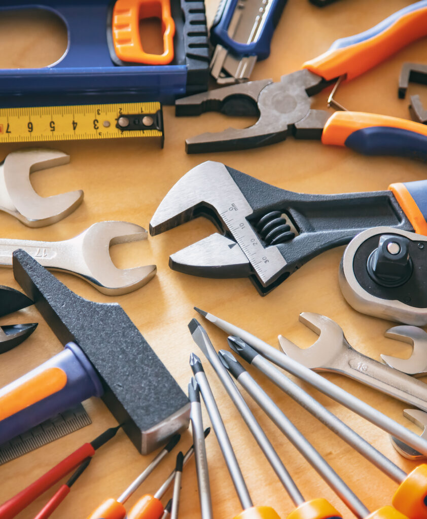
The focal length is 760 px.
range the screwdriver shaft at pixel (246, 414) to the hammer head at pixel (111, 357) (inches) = 2.4
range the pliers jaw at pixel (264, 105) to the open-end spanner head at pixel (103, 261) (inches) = 4.8
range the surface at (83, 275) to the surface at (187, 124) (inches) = 4.1
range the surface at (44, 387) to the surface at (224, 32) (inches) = 8.3
